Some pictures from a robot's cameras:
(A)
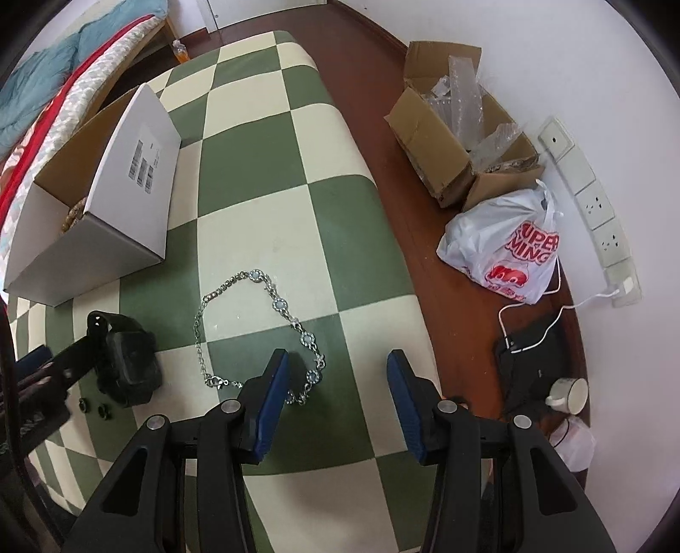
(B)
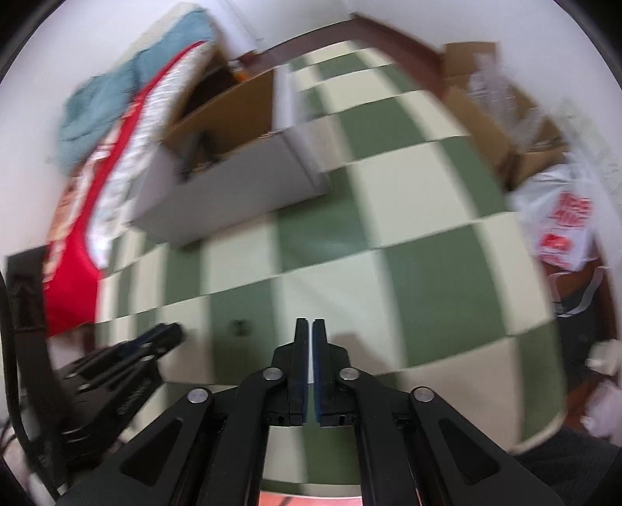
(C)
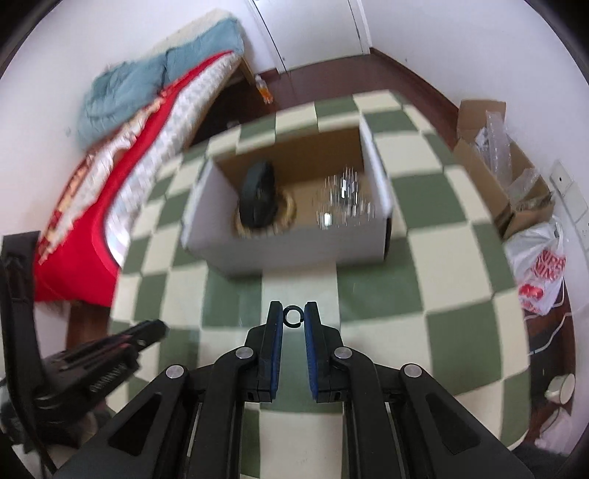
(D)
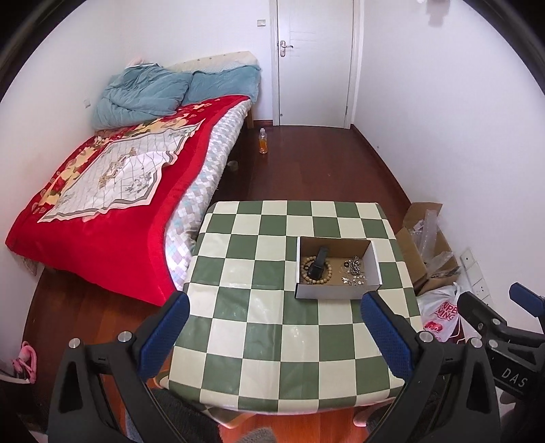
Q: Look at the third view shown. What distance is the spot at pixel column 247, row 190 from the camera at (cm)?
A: 23.5
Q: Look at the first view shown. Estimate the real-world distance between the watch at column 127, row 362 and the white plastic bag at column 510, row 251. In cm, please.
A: 58.6
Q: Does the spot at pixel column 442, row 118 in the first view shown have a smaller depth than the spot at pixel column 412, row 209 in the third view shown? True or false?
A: False.
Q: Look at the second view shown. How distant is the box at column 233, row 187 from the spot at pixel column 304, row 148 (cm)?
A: 6.1
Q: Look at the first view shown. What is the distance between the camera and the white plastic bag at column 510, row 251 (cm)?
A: 44.5
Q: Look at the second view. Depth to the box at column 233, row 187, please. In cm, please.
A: 17.0
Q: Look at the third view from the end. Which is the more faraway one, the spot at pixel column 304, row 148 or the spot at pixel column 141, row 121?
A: spot at pixel column 141, row 121
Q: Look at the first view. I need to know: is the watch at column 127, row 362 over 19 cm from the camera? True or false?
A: False.
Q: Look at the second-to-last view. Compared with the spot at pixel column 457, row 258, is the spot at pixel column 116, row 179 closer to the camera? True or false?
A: False.
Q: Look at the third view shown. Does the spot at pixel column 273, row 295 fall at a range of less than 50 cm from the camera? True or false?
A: True.
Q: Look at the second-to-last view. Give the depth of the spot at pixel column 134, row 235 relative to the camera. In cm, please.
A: 37.4
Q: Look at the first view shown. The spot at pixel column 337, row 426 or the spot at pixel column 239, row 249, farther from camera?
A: spot at pixel column 239, row 249
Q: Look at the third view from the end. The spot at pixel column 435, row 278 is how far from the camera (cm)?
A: 14.0
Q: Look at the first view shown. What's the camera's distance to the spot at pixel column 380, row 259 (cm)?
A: 14.2
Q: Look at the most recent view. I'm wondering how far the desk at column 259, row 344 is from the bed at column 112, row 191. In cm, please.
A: 83.8
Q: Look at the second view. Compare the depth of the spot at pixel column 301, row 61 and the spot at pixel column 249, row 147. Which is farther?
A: spot at pixel column 301, row 61
